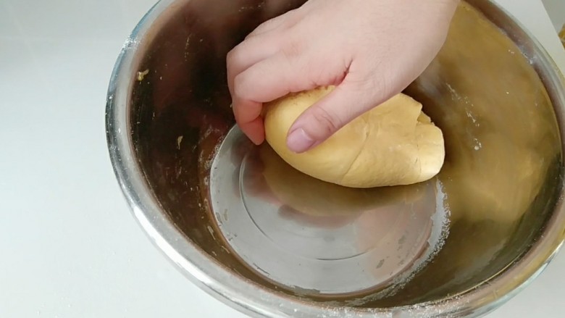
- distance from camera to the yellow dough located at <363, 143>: 55.2 cm
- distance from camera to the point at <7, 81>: 58.0 cm
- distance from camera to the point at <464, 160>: 59.7 cm
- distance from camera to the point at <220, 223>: 56.0 cm
